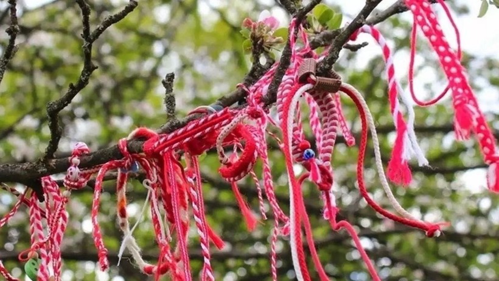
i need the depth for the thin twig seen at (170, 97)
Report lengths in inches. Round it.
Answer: approximately 33in
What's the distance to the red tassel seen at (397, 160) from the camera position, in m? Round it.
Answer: approximately 0.71m
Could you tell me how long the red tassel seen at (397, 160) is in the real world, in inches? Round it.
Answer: approximately 2in
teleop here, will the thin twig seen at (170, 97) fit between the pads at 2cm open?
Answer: yes
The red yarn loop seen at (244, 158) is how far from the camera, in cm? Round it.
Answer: approximately 75cm
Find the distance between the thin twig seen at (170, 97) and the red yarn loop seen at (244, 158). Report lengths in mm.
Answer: approximately 121mm
